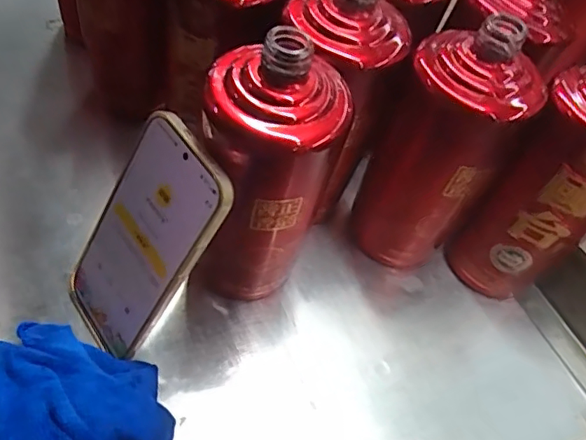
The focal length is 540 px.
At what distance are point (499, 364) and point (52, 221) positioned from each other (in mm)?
354

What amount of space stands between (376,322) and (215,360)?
0.12 meters

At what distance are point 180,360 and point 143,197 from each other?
12.0cm

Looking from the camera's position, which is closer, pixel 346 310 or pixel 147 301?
pixel 147 301

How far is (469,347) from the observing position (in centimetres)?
41.5

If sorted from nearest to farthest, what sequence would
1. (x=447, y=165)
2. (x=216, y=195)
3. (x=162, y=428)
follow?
(x=216, y=195) → (x=162, y=428) → (x=447, y=165)

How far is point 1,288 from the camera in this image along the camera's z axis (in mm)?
371

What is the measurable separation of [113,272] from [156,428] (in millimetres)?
102

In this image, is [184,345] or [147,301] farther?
[184,345]

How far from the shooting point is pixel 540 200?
34.8cm

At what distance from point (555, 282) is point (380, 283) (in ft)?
0.52

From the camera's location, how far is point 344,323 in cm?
40.8

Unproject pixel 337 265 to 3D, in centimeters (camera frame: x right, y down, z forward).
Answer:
(3.5, 3.7, 44.1)

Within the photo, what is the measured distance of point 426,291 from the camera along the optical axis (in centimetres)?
43.5

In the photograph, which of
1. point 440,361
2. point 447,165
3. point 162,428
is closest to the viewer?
point 162,428

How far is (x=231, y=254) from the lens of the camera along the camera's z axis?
0.36m

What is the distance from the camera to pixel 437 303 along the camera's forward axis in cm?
43.2

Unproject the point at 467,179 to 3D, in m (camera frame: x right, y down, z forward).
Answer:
(0.111, -0.026, 0.356)

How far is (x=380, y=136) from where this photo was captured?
0.38 metres

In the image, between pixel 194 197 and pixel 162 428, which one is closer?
pixel 194 197

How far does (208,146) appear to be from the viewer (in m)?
0.30

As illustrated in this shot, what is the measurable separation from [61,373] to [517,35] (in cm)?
32.5

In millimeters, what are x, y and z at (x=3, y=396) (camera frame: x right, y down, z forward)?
(-167, 102, 304)
